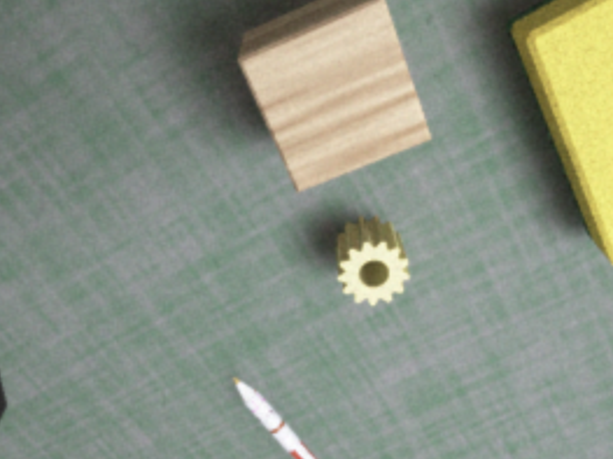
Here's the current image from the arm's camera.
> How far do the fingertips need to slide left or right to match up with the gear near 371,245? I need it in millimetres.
Right 27 mm
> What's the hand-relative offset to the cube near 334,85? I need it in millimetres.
Right 10 mm / up 15 mm / forward 114 mm
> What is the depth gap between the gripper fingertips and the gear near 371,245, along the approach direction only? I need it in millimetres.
Approx. 133 mm
